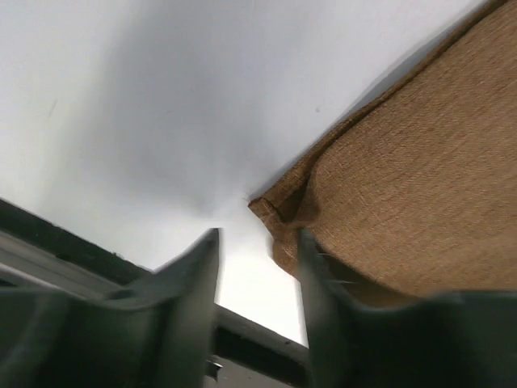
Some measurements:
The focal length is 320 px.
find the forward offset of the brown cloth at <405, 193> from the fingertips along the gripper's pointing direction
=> Along where the gripper points, the separation between its tips and the brown cloth at <405, 193> is 1.9 centimeters.
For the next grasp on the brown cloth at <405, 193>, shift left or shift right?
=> In the photo, the brown cloth at <405, 193> is found to the right of the gripper.
